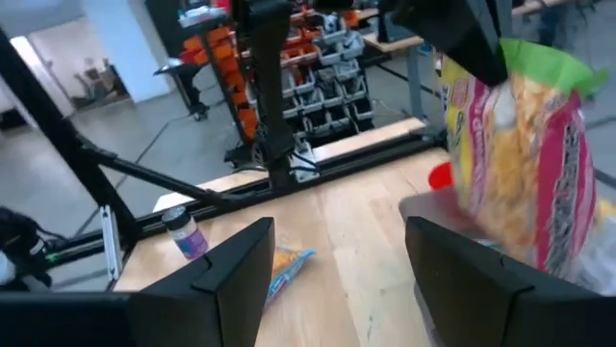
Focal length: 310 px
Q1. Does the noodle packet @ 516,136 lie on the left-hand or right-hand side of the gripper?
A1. right

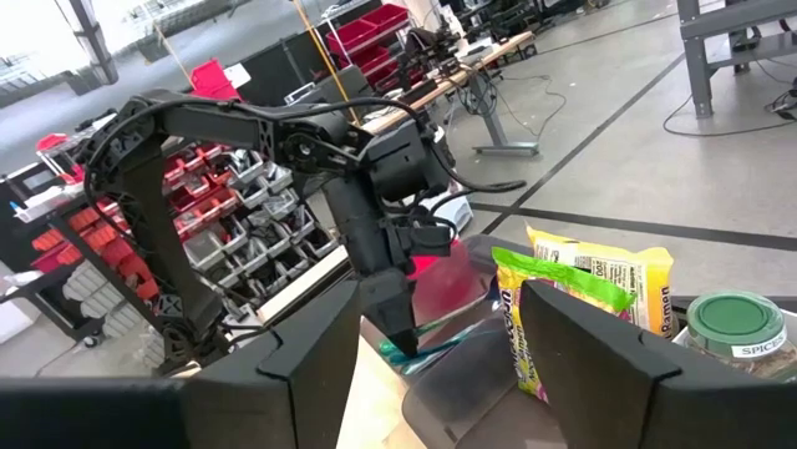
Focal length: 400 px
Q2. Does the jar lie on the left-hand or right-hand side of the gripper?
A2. right

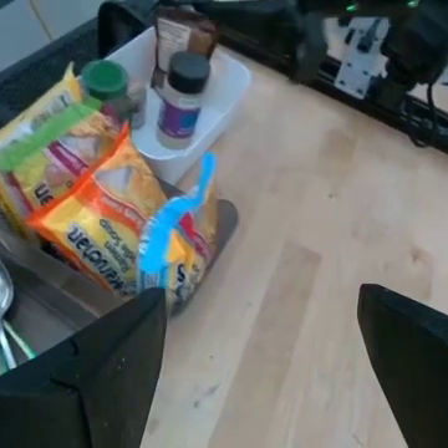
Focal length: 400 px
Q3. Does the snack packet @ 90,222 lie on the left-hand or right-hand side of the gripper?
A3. left

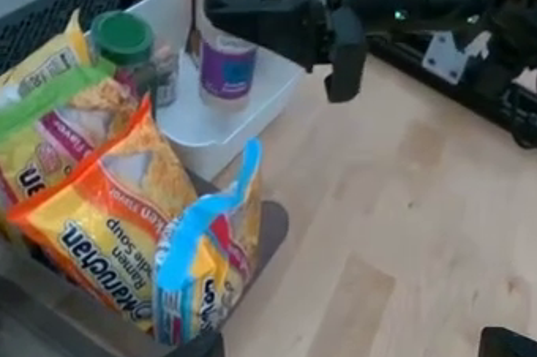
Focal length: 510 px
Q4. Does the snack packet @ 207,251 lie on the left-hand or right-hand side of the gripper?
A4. left

